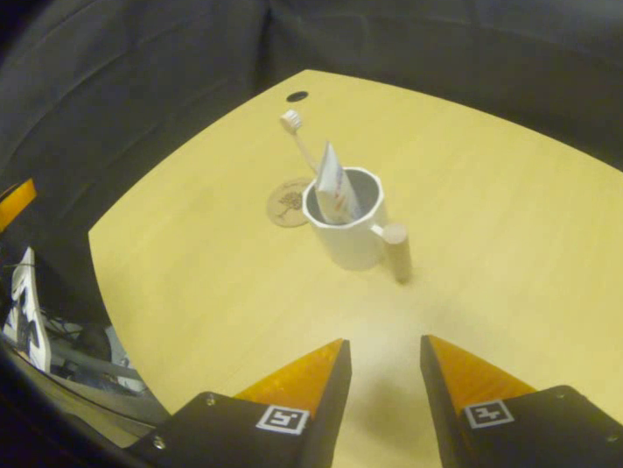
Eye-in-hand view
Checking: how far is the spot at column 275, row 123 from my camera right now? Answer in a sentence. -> From where the picture was taken, the spot at column 275, row 123 is about 600 millimetres away.
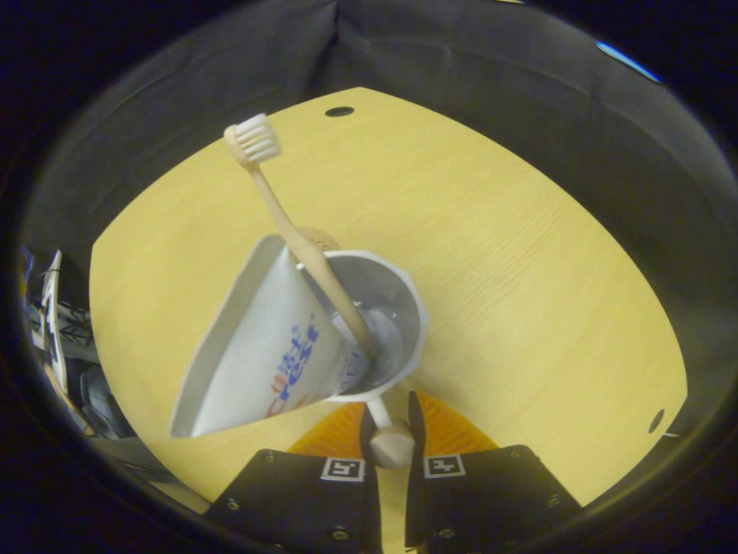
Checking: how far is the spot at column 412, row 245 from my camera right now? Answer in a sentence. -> From where the picture was taken, the spot at column 412, row 245 is about 255 millimetres away.
